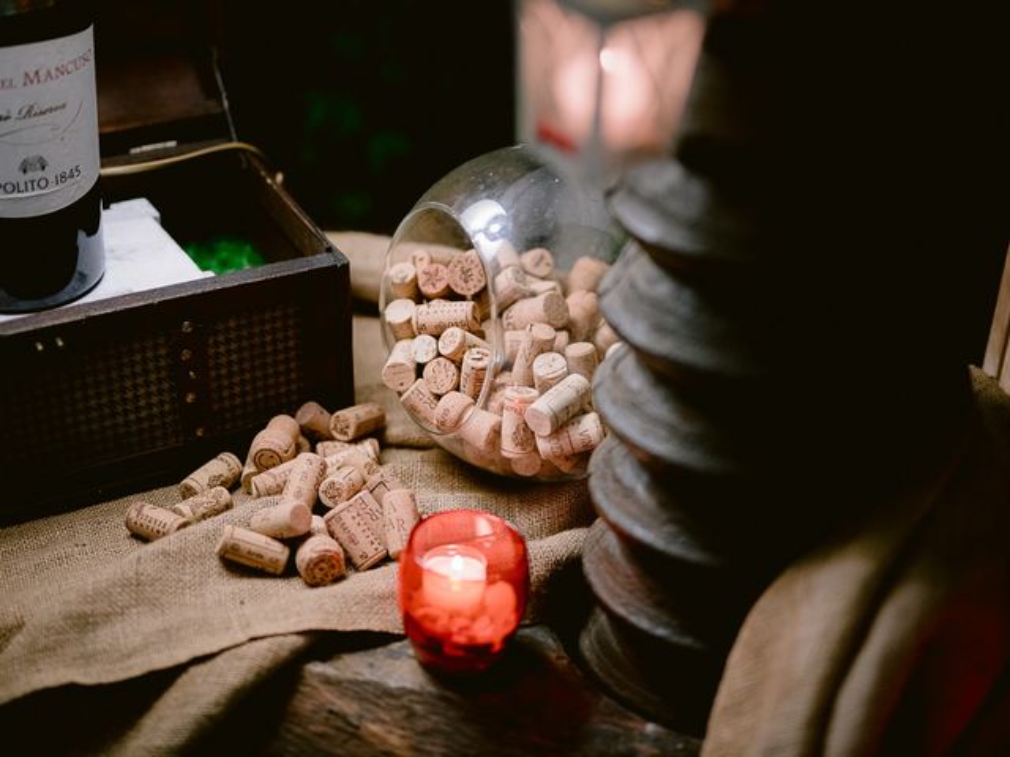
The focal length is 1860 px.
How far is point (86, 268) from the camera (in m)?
1.175
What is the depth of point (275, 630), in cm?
103.6
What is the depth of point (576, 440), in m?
1.136
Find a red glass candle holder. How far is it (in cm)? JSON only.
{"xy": [463, 589], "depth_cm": 99.9}
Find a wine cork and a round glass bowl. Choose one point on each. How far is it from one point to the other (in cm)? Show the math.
Wine cork: at (357, 530), depth ≈ 111.7 cm
Round glass bowl: at (502, 316), depth ≈ 117.6 cm
Gap in the image plane ≈ 15.8 cm
Depth gap = 117.6 − 111.7 = 5.9 cm
Distance = √(gap in the image plane² + depth gap²) = √(15.8² + 5.9²) = 16.9 cm
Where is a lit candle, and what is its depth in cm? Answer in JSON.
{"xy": [455, 579], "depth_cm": 99.9}
